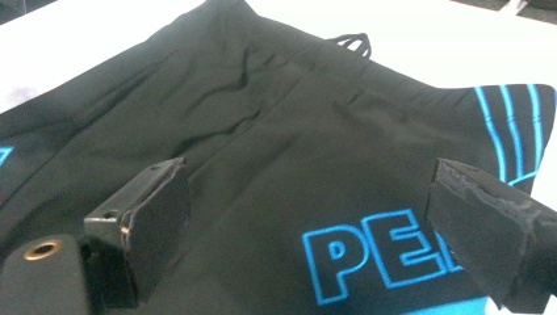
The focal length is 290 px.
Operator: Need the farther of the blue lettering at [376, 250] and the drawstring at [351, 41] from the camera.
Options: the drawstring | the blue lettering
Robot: the drawstring
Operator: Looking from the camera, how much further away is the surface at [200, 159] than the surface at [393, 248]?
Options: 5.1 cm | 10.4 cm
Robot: 5.1 cm
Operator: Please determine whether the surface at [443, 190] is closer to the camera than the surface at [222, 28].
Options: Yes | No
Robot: Yes
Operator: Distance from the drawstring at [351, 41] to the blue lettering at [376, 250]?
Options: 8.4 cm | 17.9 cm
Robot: 17.9 cm
